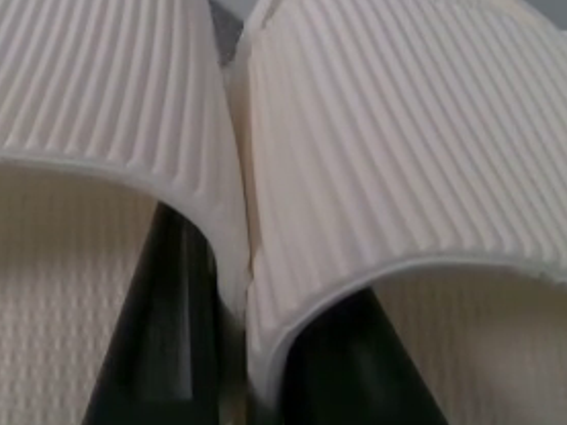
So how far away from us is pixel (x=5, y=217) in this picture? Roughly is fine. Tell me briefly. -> About 13 cm.
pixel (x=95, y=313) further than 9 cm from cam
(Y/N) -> Y
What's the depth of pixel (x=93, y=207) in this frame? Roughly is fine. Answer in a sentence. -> I'd estimate 14 cm.
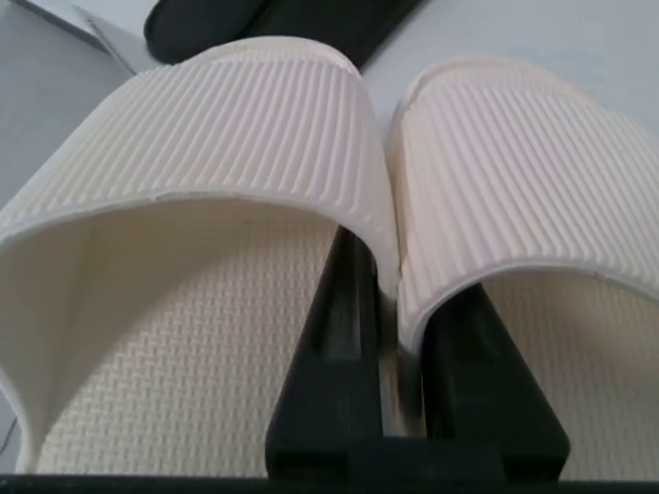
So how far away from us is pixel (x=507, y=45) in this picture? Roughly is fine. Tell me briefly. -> About 25 cm.
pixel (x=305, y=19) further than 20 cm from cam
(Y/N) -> Y
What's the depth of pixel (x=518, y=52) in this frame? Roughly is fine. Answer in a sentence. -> I'd estimate 25 cm.
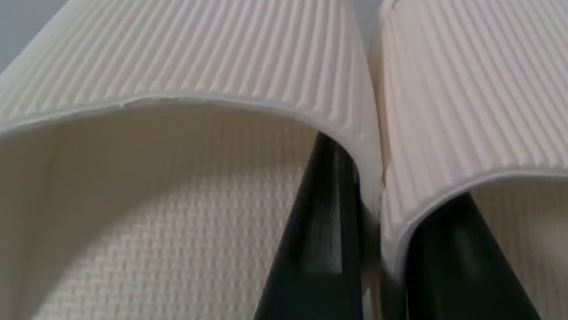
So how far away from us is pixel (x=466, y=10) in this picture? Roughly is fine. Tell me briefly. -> About 12 cm.
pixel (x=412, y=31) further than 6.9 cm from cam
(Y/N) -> Y
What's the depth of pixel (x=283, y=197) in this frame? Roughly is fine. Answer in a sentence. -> I'd estimate 13 cm.
